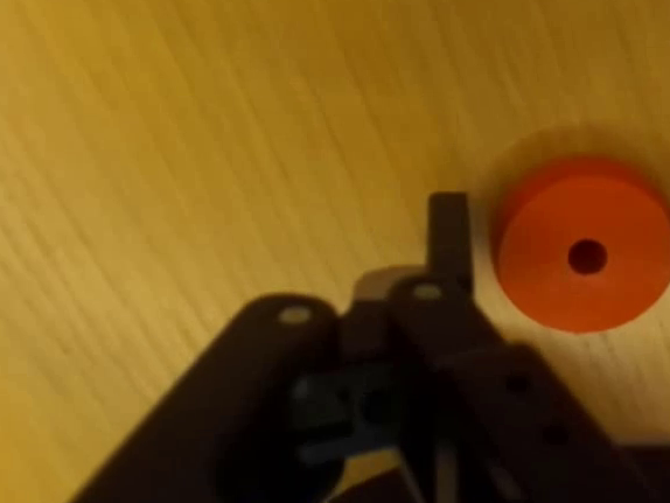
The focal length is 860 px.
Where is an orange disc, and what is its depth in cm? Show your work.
Location: (585, 226)
Opposite edges: (586, 158), (586, 332)
Span in pixels = 332 − 158 = 174 px
True span ≈ 3.6 cm
Depth = focal length × true span / span in pixels = 860 × 3.6 / 174 = 17.8 cm
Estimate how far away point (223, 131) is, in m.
0.168
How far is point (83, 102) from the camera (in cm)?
16.6
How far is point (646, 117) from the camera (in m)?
0.167
